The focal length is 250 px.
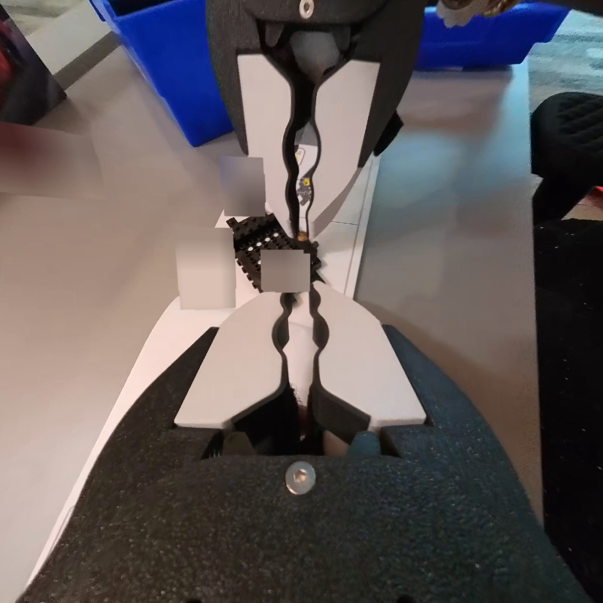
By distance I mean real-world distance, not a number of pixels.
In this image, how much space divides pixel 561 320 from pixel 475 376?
7.5 centimetres

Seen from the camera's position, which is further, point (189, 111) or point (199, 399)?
point (189, 111)

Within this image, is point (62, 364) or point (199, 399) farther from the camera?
point (62, 364)

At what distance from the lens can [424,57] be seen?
29.1 centimetres

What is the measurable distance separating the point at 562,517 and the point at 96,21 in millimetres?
821

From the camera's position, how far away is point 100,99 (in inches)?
12.81

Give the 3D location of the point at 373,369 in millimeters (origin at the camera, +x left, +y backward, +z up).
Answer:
(-22, -77, -21)

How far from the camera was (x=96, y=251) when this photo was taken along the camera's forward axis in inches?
8.64

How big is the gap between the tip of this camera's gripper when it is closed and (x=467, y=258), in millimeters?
139

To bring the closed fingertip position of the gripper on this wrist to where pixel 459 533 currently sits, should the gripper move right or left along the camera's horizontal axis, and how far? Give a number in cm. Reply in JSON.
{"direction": "right", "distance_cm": 2.7}

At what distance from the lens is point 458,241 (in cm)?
20.1

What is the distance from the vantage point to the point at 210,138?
27.3cm

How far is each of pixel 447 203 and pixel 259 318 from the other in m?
0.205

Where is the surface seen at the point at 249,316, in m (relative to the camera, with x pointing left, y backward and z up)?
(0.021, -0.101, -0.006)

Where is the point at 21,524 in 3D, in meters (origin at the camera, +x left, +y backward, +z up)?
(0.155, -0.140, -0.123)

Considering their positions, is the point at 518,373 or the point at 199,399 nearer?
the point at 199,399

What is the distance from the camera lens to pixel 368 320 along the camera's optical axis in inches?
3.84

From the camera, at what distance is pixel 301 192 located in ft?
0.755

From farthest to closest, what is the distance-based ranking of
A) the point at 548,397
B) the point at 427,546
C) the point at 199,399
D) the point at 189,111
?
the point at 189,111
the point at 548,397
the point at 199,399
the point at 427,546

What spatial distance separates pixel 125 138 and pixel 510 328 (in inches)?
16.24

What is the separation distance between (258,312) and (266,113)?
10.1 cm

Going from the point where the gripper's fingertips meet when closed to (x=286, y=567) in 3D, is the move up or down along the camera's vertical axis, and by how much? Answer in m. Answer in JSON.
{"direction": "down", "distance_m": 0.050}

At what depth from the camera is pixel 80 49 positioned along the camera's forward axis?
390mm

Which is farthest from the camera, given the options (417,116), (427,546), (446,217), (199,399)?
(417,116)

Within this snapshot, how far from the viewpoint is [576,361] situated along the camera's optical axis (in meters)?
0.155

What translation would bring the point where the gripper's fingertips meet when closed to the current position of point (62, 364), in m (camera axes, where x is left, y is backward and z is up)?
(0.168, -0.033, -0.053)
